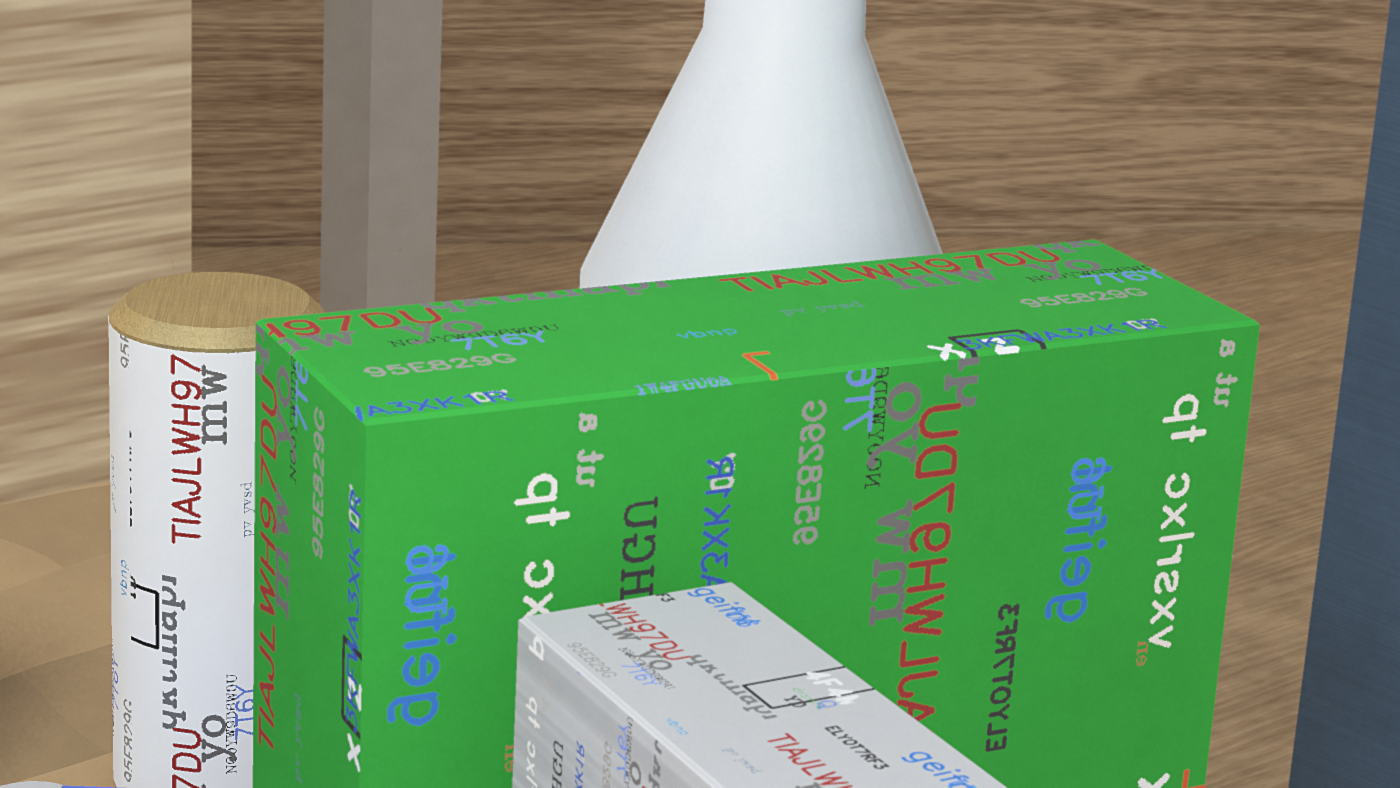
Which object, point (884, 222) or the can at (185, 524), has more distance to the camera?
Answer: The can at (185, 524), it's more distant.
Need depth of point (1215, 85) from the camera.
Answer: That's 143.1 in.
Verify: point (680, 89) has smaller depth from the camera than point (543, 373).
Answer: no
Point (1062, 495) and the can at (185, 524): distance?
Answer: That's roughly 11.1 in.
Say the depth of point (1062, 495).
Answer: Close to 21.5 in.
Order point (1322, 454) and point (761, 661) by distance to the camera: which is closest?
Answer: That would be point (761, 661).
How much distance lies between point (543, 373) and point (884, 222), point to point?
Answer: They're about 4.6 in apart.
